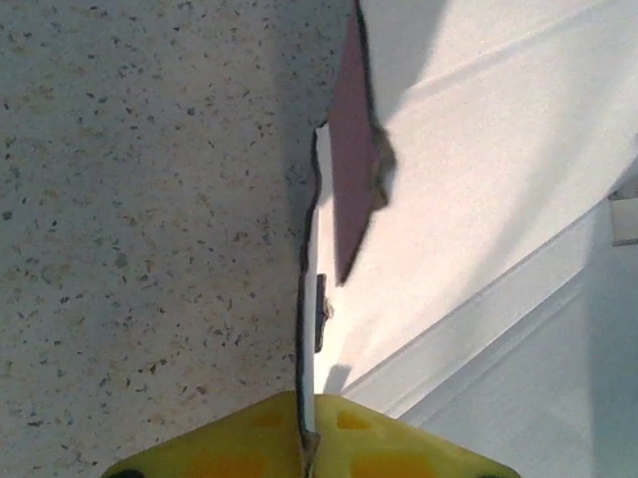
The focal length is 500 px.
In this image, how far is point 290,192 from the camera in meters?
0.20

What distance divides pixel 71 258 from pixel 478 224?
0.14 metres

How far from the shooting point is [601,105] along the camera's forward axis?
0.602 feet

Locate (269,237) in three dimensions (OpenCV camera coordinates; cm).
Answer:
(-2.0, 0.0, 19.7)

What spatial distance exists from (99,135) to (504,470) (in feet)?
0.54

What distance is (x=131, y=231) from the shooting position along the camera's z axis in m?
0.18

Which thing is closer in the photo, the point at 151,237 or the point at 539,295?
the point at 151,237

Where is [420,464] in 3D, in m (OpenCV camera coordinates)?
(0.014, 0.031, 0.069)

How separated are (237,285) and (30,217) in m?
0.07

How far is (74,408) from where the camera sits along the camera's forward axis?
0.529 ft

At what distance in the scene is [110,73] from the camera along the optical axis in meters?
0.18

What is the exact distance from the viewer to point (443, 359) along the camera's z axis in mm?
218

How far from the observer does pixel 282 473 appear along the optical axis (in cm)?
6.5

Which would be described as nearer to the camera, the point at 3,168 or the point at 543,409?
the point at 3,168

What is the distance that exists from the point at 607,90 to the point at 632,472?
19.1 centimetres

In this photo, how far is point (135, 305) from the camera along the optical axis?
0.17 meters

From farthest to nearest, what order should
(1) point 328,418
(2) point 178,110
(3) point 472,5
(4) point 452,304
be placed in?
(4) point 452,304, (2) point 178,110, (3) point 472,5, (1) point 328,418

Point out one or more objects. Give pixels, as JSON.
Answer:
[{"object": "paper box", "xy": [507, 164]}]
